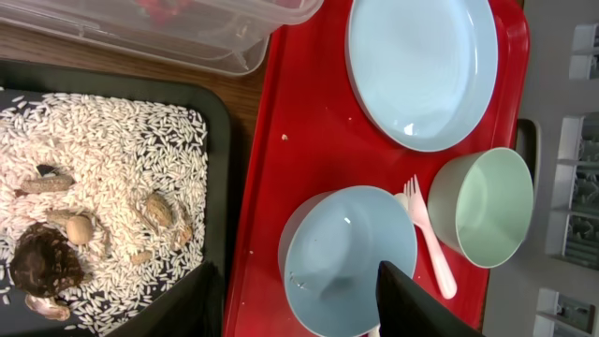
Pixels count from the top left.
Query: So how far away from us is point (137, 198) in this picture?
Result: 20.3 cm.
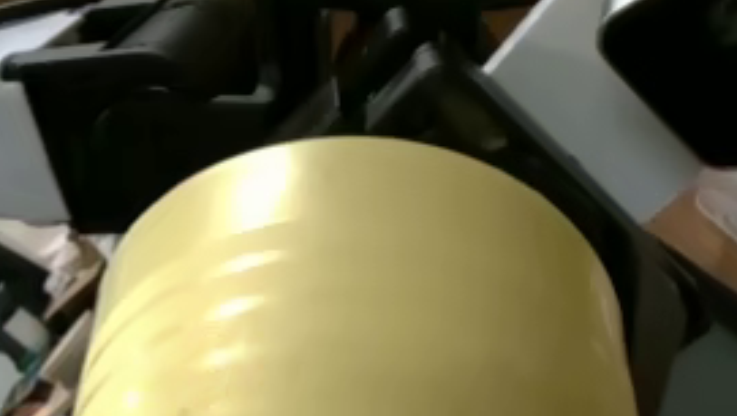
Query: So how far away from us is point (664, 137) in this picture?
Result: 17.7 cm.
